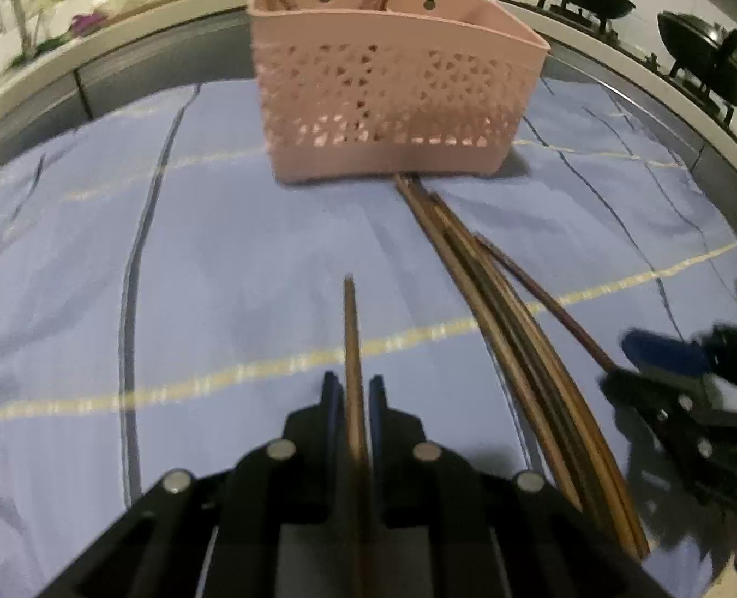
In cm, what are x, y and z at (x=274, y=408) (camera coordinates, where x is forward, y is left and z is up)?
(12.0, 3.6, -4.2)

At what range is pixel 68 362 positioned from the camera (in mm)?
111

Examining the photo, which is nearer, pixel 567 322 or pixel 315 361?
pixel 315 361

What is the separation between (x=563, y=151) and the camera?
0.26 m

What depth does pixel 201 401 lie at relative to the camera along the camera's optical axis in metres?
0.12

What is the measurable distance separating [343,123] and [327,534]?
18.8cm

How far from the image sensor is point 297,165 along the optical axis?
0.18m

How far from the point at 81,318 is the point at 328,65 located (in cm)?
17.4

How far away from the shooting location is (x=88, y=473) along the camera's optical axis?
0.291 feet

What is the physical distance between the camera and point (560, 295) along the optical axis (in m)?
0.17

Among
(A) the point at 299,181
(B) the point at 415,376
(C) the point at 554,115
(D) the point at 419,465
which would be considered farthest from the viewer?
(C) the point at 554,115

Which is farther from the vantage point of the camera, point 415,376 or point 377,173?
point 377,173

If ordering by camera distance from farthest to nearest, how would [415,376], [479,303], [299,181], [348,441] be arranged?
[299,181], [479,303], [415,376], [348,441]

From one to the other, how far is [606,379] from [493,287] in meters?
0.08

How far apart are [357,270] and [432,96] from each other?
0.339ft

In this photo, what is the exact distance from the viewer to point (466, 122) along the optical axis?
17.4 cm

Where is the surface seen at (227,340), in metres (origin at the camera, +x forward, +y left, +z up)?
(0.132, 0.059, -0.017)

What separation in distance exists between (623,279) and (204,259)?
255 mm

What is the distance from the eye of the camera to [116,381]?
11.3 centimetres

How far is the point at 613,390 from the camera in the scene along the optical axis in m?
0.13

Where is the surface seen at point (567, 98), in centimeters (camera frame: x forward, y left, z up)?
(36.7, -29.5, 29.6)

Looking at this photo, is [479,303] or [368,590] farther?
[479,303]

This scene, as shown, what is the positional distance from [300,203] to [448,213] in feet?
0.27
